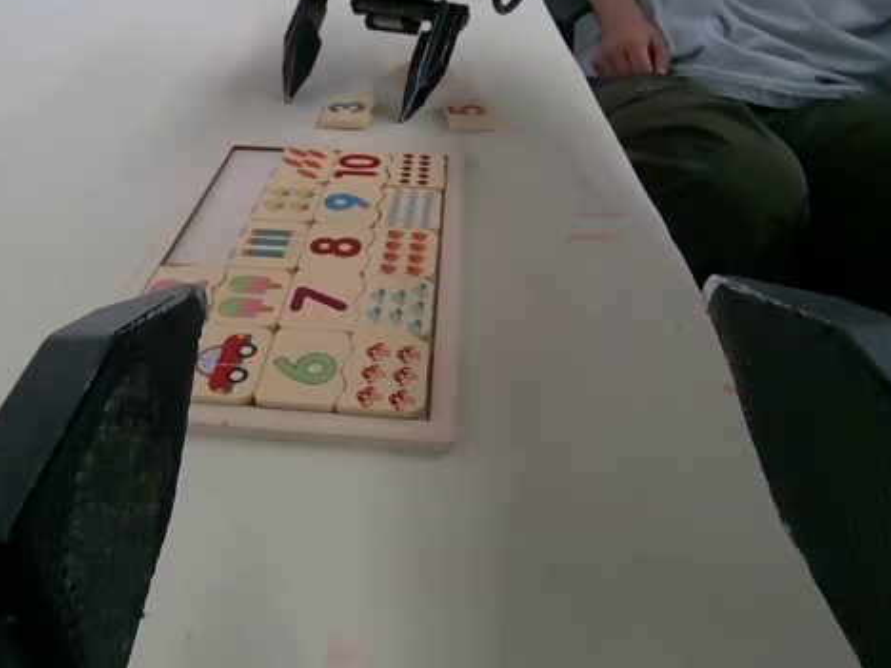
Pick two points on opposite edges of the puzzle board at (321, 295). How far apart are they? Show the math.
Real span ≈ 12.5 cm
Opposite edges: (134, 288), (457, 301)
Apparent span = √((457 - 134)² + (301 - 288)²) = 323 px
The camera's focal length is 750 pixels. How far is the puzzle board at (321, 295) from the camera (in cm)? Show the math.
Distance = focal length × real span / apparent span = 750 × 12.5 / 323 = 29.0 cm
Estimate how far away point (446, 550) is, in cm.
19.7
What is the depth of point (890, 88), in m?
0.940
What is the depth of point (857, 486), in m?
0.072
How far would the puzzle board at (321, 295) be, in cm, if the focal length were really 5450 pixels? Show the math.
Distance = focal length × real span / apparent span = 5450 × 12.5 / 323 = 210.9 cm
